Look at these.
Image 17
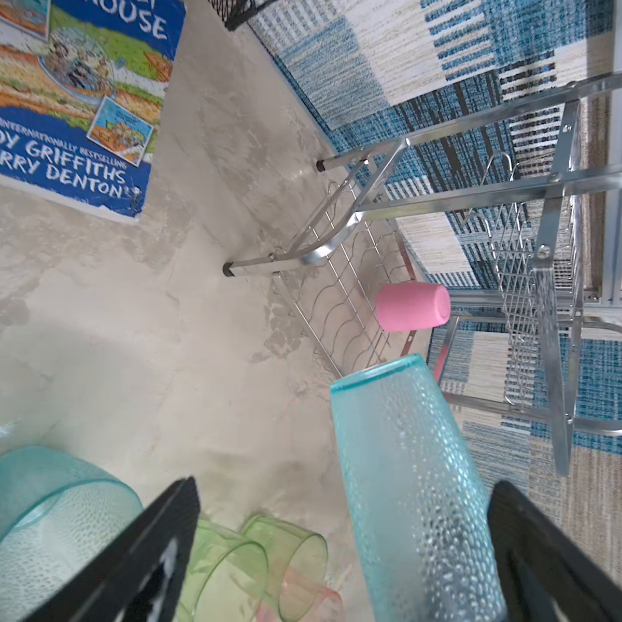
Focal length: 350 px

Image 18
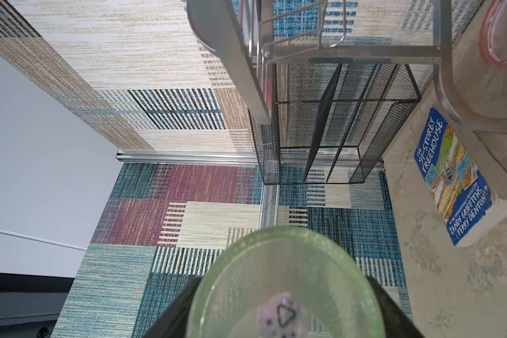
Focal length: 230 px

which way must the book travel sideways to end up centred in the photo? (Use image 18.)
Left.

